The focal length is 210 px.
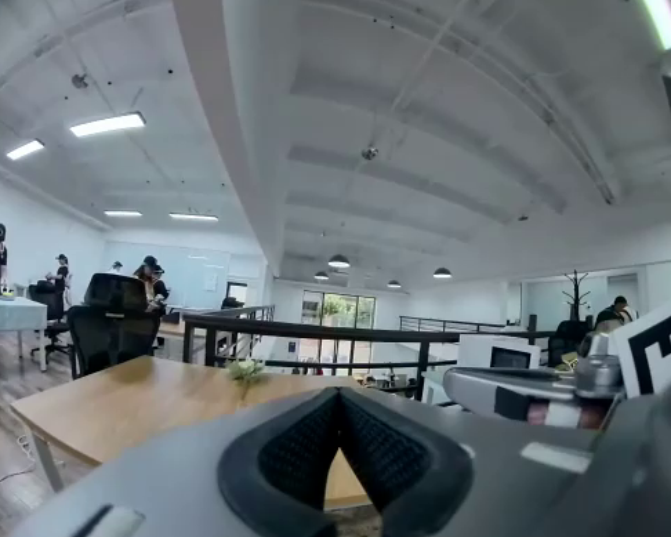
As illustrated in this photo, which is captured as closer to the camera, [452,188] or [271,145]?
[271,145]

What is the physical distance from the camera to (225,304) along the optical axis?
3.51 metres

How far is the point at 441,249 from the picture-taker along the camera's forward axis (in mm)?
6790

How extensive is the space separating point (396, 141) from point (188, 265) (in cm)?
558.8

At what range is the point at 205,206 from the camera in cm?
516.2

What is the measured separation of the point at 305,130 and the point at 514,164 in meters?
3.72

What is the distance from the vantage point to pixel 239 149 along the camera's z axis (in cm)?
139.4

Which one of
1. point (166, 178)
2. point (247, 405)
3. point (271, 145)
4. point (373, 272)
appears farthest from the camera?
point (373, 272)

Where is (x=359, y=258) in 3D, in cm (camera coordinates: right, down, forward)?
(82.2, -33.9, 710.6)

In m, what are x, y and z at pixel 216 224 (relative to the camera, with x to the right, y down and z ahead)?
(-3.319, -1.278, 5.403)

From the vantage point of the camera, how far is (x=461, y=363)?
1303 mm

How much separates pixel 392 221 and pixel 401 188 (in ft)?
4.12

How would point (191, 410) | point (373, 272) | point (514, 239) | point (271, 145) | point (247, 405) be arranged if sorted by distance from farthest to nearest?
point (373, 272) > point (514, 239) > point (271, 145) > point (247, 405) > point (191, 410)

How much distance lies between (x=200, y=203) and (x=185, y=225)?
76.8cm

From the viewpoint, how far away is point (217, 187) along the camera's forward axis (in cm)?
461.6

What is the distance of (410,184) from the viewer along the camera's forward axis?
13.412 feet

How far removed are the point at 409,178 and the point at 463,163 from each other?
110.9cm

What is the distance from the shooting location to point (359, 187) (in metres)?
4.49

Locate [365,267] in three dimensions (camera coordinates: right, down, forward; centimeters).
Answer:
(101.0, -5.6, 707.5)

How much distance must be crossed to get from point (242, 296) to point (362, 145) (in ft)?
16.02

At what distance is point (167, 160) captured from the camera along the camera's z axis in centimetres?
345.9

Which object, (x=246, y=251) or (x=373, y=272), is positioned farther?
(x=373, y=272)
